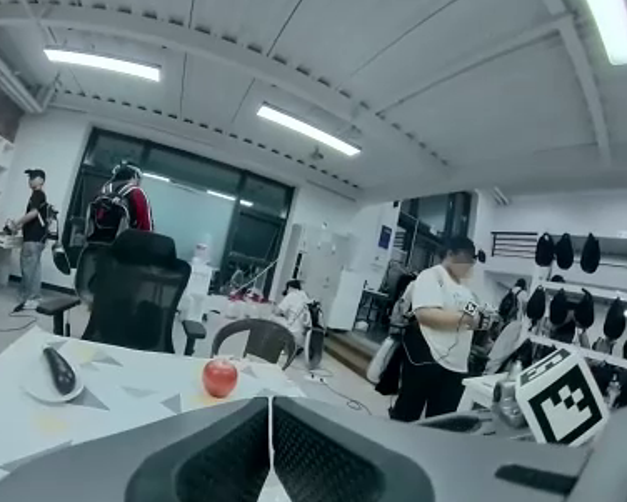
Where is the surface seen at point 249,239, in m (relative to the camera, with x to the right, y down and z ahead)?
(-1.080, -0.210, 4.180)

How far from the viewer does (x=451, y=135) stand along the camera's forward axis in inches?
105.51

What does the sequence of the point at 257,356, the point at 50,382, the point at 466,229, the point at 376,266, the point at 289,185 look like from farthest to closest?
1. the point at 466,229
2. the point at 376,266
3. the point at 289,185
4. the point at 257,356
5. the point at 50,382

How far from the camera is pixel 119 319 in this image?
983 millimetres

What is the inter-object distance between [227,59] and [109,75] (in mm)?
1799

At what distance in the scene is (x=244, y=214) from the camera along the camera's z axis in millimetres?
4138

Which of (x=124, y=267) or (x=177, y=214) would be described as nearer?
(x=124, y=267)

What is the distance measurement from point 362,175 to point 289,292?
7.951ft

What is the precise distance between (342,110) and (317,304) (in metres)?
2.190

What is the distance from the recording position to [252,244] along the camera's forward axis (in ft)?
13.804

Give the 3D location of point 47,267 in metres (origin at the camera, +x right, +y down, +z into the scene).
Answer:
(-3.662, 0.141, 2.347)

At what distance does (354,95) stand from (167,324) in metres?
2.635

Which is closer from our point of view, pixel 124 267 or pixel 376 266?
pixel 124 267

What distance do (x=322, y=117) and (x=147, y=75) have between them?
6.354 feet

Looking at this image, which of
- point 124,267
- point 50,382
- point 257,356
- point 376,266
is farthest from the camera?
point 376,266

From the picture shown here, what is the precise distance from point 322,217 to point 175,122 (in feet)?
9.524

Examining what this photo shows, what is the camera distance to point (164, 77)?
2301 millimetres

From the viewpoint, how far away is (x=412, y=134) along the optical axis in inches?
112.75

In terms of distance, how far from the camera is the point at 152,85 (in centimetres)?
242.9

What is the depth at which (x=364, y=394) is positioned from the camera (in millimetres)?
2412

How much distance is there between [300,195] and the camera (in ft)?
14.496

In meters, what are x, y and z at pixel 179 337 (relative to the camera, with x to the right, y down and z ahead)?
(-1.474, 0.960, 2.430)

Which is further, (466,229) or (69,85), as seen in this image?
(466,229)
